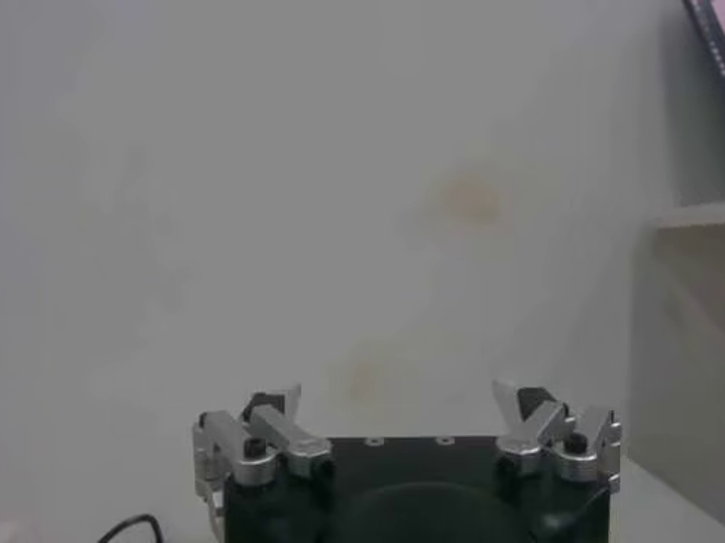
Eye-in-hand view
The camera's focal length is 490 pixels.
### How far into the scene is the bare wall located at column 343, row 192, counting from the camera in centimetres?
54

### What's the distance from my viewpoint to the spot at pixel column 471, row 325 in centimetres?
56

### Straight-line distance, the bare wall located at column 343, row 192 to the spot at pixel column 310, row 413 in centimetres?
25

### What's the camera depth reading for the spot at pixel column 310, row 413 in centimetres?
55

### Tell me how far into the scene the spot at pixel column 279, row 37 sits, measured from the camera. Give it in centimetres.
53

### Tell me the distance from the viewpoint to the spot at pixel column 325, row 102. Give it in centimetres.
54

